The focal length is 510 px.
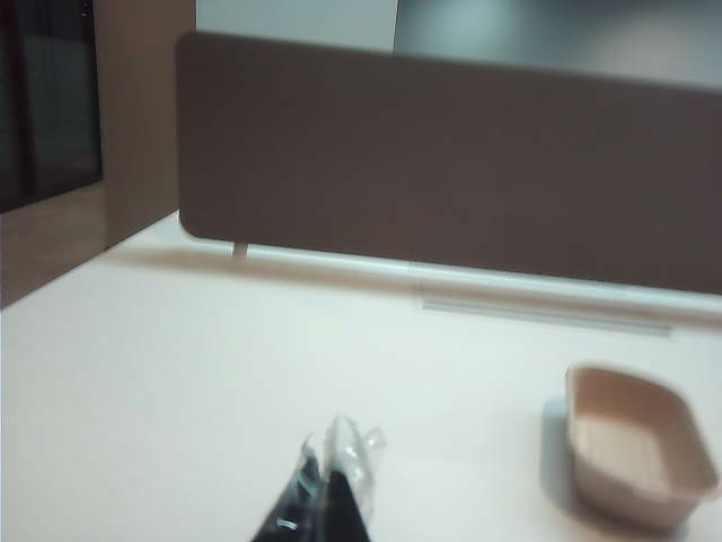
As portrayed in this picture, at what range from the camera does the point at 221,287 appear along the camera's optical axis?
2.489 ft

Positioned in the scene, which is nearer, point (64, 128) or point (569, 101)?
point (569, 101)

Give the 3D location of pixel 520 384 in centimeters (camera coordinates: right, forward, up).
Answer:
(17.1, 58.7, -12.8)

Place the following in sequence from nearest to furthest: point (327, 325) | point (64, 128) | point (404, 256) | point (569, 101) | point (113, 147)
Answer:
point (327, 325)
point (569, 101)
point (404, 256)
point (113, 147)
point (64, 128)

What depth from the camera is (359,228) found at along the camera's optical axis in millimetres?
858

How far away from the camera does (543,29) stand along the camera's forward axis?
130.34 inches

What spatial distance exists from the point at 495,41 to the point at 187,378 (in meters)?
3.449

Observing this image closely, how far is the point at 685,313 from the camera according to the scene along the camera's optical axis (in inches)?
34.01

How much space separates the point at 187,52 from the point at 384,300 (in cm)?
47.1

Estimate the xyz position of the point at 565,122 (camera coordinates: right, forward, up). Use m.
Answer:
(0.293, 0.773, 0.225)

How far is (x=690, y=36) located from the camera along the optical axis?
3143mm

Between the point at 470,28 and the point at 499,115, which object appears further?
the point at 470,28

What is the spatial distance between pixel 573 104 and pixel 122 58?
7.738 ft

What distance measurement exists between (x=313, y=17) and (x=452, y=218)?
177.2cm

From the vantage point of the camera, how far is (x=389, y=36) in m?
2.414

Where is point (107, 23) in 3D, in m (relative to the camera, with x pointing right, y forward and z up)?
(-1.220, 2.385, 1.157)

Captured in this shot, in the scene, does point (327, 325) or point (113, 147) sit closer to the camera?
point (327, 325)

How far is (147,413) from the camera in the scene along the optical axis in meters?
0.467

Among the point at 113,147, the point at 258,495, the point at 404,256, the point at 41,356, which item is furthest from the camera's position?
the point at 113,147

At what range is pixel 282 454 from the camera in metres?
0.435

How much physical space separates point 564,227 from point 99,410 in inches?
27.63

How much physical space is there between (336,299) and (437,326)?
157 mm

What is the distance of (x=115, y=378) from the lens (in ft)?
1.679
